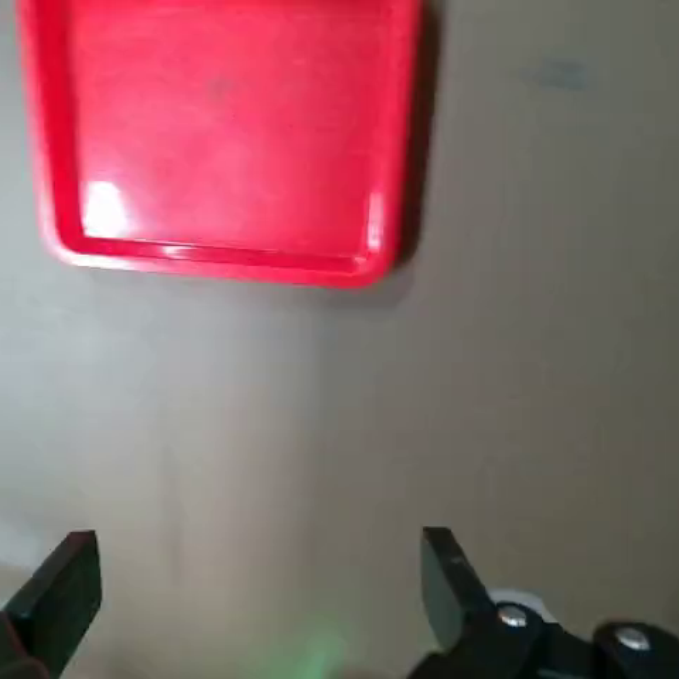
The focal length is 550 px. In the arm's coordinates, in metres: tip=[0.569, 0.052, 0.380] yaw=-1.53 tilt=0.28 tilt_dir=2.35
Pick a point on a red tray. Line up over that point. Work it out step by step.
Red tray: pixel (224, 128)
Spot straight below the gripper: (371, 282)
Offset right in the image ≈ -0.134 m
Offset up in the image ≈ 0.136 m
Image right, in the arm's axes = (cos(yaw), sin(yaw)) = (cos(-1.53), sin(-1.53)) = (0.041, -0.999)
Image up, in the arm's axes = (-sin(yaw), cos(yaw)) = (0.999, 0.041)
Move = offset right × image right + offset up × image up = -0.134 × (0.041, -0.999) + 0.136 × (0.999, 0.041) = (0.130, 0.139) m
Goal = tip + move = (0.569, 0.052) + (0.130, 0.139) = (0.699, 0.191) m
Distance to move = √(0.130² + 0.139²) = 0.190 m
Already lined up (within 0.02 m)? 0.190 ≥ 0.02, so no
